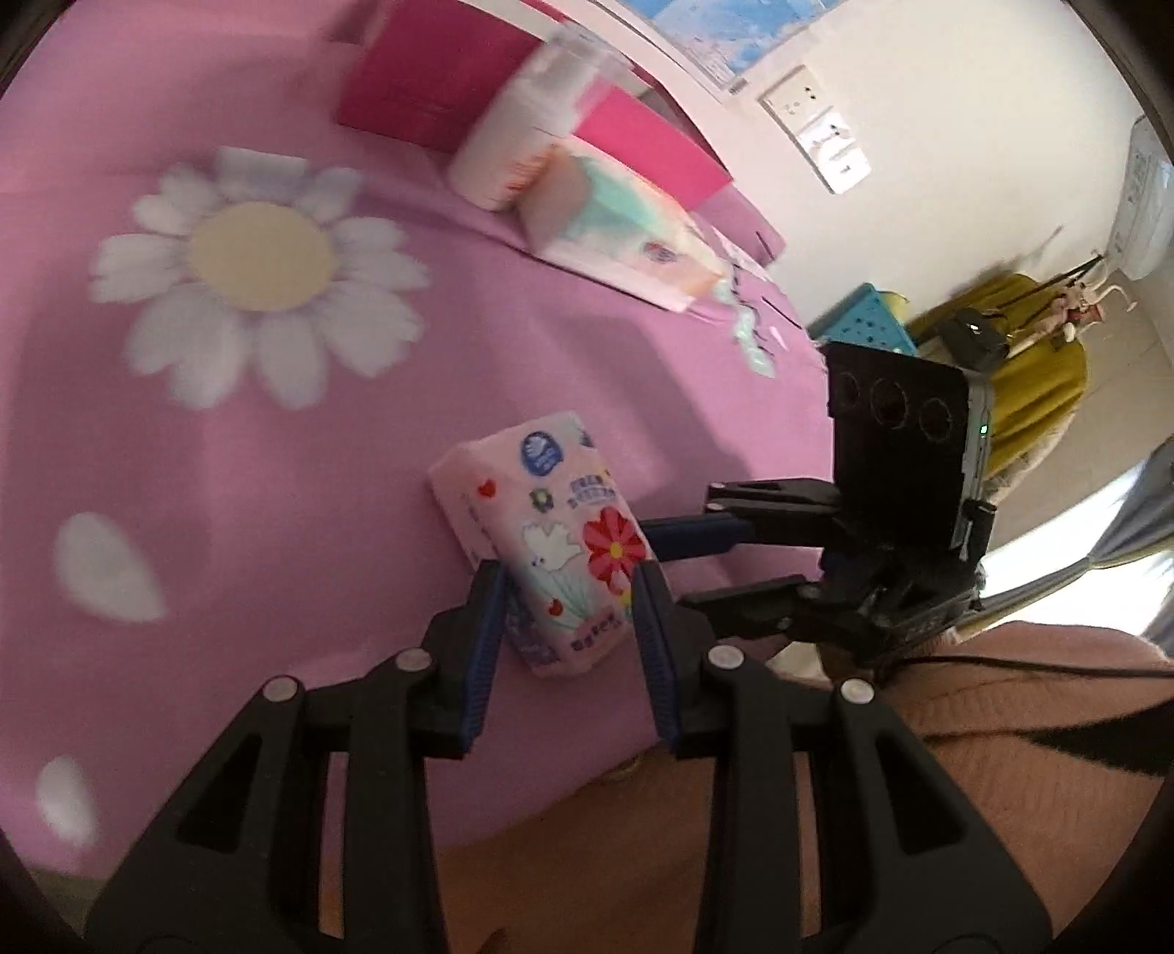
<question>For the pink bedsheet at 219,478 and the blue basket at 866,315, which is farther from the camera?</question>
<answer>The blue basket</answer>
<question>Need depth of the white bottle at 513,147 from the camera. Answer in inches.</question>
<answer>7.3 inches</answer>
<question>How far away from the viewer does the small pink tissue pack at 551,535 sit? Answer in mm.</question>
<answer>116 millimetres</answer>
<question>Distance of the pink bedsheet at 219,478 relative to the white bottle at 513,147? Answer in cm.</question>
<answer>20.0 centimetres</answer>
